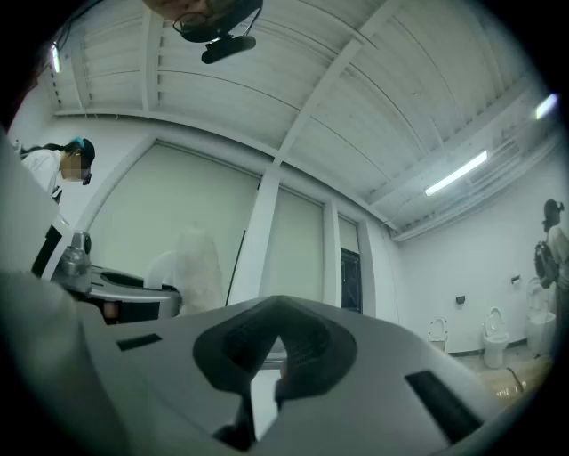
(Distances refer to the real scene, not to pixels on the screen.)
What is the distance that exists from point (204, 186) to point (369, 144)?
6.631ft

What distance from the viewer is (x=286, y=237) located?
1509mm

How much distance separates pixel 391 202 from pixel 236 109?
2.80m

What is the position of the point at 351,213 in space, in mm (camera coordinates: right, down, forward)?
(1152, -277, 2143)

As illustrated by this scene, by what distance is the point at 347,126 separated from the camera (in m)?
1.24

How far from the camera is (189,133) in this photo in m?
1.21

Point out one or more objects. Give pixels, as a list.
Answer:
- duster (192, 263)

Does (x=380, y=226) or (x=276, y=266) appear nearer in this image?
(x=276, y=266)

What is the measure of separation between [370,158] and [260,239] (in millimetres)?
1760

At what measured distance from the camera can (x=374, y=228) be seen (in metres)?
2.25

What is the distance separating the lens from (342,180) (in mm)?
1903

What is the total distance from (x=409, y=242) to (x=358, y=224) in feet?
4.94

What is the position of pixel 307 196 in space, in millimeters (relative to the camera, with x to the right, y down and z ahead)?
(341, -488, 1931)

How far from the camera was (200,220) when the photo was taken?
1.16 m

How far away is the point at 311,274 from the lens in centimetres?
146.0

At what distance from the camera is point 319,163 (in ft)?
5.64

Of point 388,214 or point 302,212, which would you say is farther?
point 388,214

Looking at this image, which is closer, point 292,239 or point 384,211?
point 292,239
